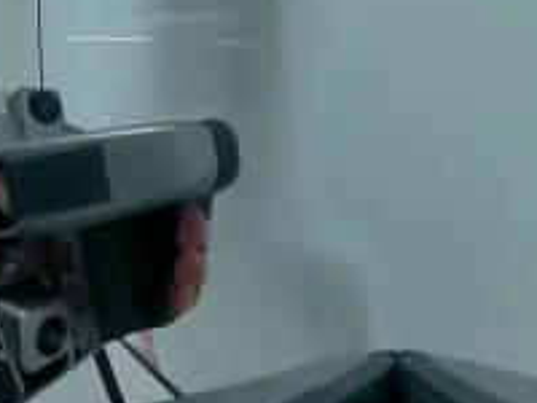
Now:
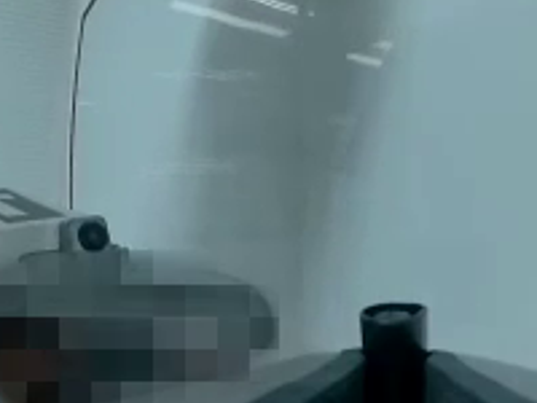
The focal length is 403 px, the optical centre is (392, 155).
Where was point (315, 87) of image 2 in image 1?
out of view
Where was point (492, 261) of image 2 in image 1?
out of view
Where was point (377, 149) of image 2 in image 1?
out of view
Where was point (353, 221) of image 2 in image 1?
out of view
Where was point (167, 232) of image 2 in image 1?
[139, 93]
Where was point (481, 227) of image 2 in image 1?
out of view
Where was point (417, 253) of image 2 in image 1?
out of view
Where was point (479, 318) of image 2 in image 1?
out of view
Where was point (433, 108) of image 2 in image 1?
out of view
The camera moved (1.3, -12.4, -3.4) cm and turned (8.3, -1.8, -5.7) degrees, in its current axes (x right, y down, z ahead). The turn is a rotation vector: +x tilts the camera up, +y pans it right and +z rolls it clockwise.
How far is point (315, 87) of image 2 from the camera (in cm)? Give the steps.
In image 1: out of view, so can't triangulate
Depth ≈ 27.2 cm
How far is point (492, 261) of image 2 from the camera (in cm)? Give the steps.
In image 1: out of view, so can't triangulate
Depth ≈ 18.7 cm
